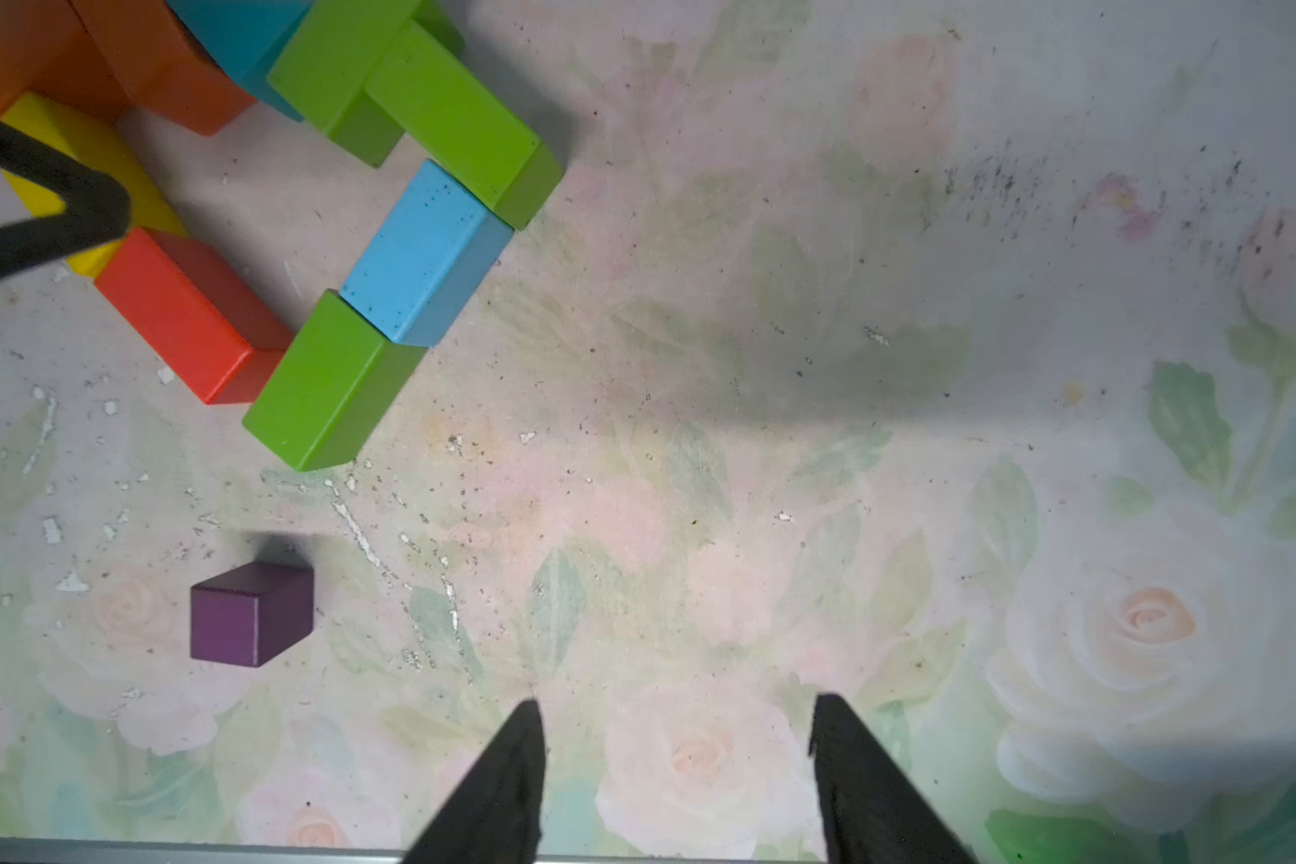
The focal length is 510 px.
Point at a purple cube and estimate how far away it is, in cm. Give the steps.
Position in the image: (252, 613)
Opposite edges: (252, 562), (252, 667)
Span in the image = 667 - 562 = 105 px
Physical span: about 4.1 cm
Depth = focal length * physical span / span in the image = 510 * 4.1 / 105 = 19.9 cm
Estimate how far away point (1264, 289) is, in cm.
20.0
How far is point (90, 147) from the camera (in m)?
0.200
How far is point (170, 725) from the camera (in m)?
0.241
